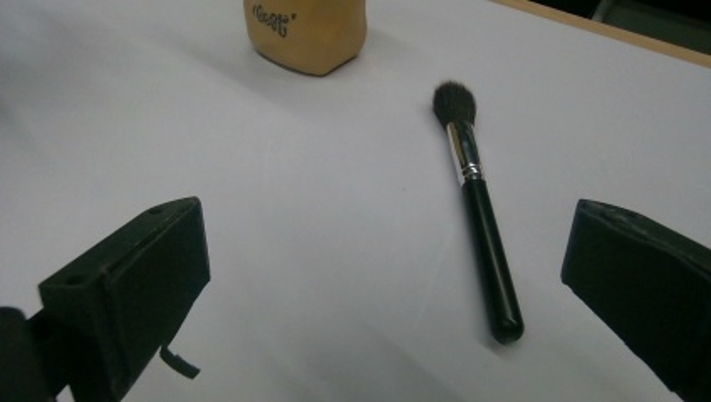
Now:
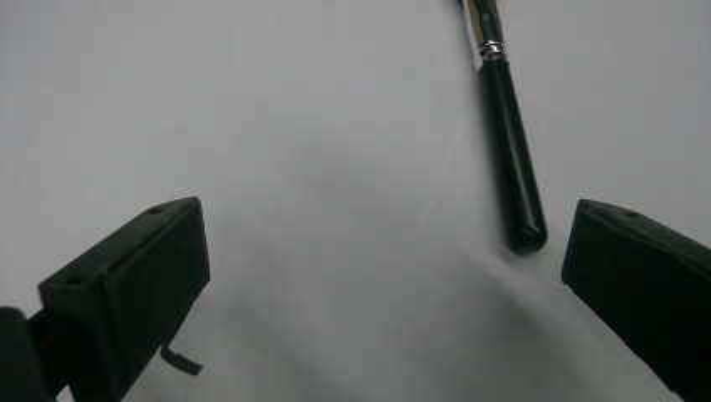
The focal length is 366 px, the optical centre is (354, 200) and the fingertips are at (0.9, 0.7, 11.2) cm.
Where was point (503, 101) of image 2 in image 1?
[483, 215]
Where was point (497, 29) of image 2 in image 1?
[475, 153]
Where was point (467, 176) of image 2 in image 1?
[455, 276]
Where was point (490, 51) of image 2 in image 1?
[470, 172]
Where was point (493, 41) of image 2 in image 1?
[473, 163]
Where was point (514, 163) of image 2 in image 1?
[494, 265]
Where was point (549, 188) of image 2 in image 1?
[525, 285]
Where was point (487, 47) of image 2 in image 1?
[467, 169]
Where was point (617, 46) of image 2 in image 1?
[573, 164]
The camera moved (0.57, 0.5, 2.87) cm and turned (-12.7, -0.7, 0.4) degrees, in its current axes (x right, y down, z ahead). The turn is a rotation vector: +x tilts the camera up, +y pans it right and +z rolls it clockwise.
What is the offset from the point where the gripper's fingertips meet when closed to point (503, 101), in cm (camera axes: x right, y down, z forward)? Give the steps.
In image 1: (483, 215)
Lens distortion: small
Without the rotation = (483, 215) rotated by (12.7, 0.7, -0.4) degrees = (490, 132)
Disparity in y = 132 - 101 = 31 px
Pixels from centre = 132 - 200 = -68 px
Depth = (focal length · move down - pixels from centre · move ahead) / disparity = (366 · 0.5 - (-68) · 2.87) / 31 = (183 - (-195.16)) / 31 = 378.16 / 31 = 12.2 cm
Right of the camera = (x - centre x) · depth / focal length = (503 - 354) · 12.2 / 366 = 5.0 cm
Down from the camera = (y - centre y) · depth / focal length = (101 - 200) · 12.2 / 366 = -3.3 cm
Offset = (right, down, depth) - fingertips = (5.0, -3.3, 12.2) - (0.9, 0.7, 11.2) = (4.1, -4.0, 1.0) cm
Between the fingers? no
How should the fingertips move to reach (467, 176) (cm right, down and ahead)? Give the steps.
In image 1: (455, 276)
Lens distortion: small
Without the rotation = (455, 276) rotated by (12.7, 0.7, -0.4) degrees = (458, 193)
Disparity in y = 193 - 176 = 17 px
Pixels from centre = 193 - 200 = -7 px
Depth = (focal length · move down - pixels from centre · move ahead) / disparity = (366 · 0.5 - (-7) · 2.87) / 17 = (183 - (-20.09)) / 17 = 203.09 / 17 = 11.9 cm
Right of the camera = (x - centre x) · depth / focal length = (467 - 354) · 11.9 / 366 = 3.7 cm
Down from the camera = (y - centre y) · depth / focal length = (176 - 200) · 11.9 / 366 = -0.8 cm
Offset = (right, down, depth) - fingertips = (3.7, -0.8, 11.9) - (0.9, 0.7, 11.2) = (2.8, -1.5, 0.7) cm
Between the fingers? maybe
